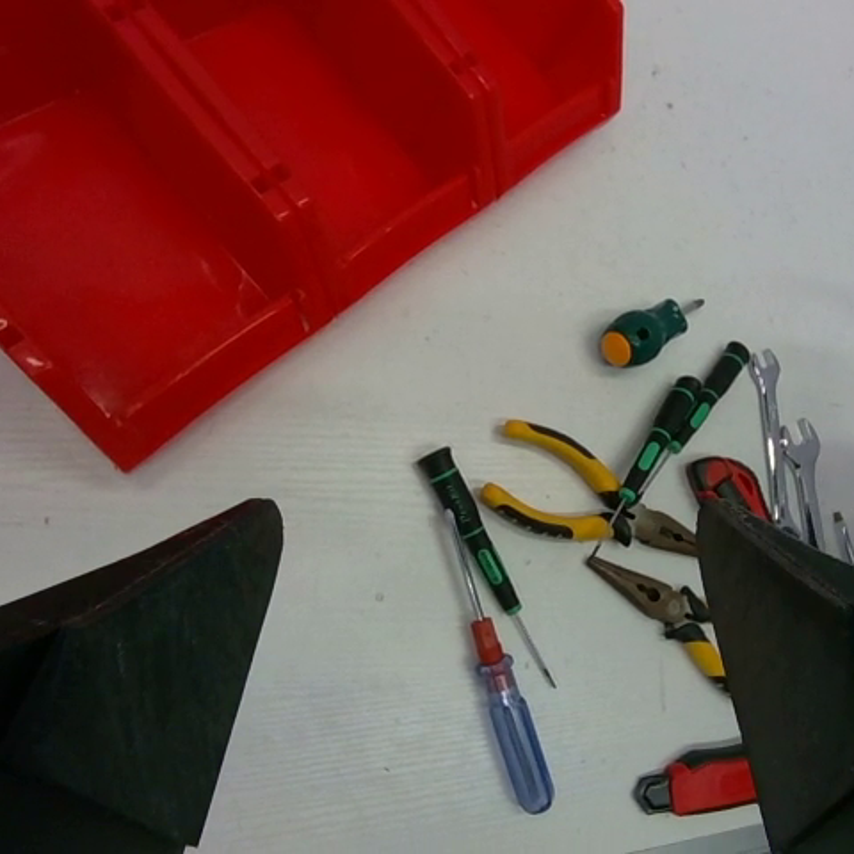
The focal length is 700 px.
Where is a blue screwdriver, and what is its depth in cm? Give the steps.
Pixel: (511, 716)
Opposite edges: (446, 513), (540, 812)
Span in the image = sqrt((540 - 446)**2 + (812 - 513)**2) = 313 px
Real span ~ 16.0 cm
Distance = focal length * real span / span in the image = 700 * 16.0 / 313 = 35.8 cm
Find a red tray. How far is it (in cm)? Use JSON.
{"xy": [182, 178], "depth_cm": 32.8}
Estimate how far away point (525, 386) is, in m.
0.410
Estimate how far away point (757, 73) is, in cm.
55.0
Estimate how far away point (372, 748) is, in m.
0.339
